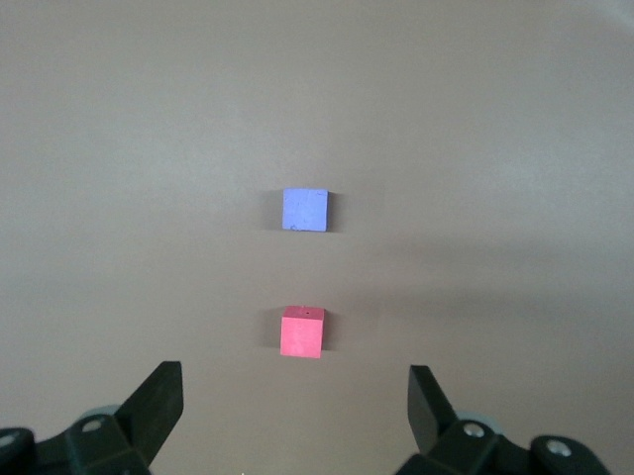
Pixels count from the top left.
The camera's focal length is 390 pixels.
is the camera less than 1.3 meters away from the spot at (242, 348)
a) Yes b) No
a) Yes

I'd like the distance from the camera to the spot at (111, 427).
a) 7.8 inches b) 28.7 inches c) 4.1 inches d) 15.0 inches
c) 4.1 inches

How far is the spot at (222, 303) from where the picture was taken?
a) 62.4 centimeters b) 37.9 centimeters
a) 62.4 centimeters

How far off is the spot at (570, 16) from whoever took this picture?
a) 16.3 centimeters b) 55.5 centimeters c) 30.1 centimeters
b) 55.5 centimeters

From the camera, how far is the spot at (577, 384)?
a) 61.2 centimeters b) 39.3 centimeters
a) 61.2 centimeters

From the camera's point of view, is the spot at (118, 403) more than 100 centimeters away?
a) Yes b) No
b) No

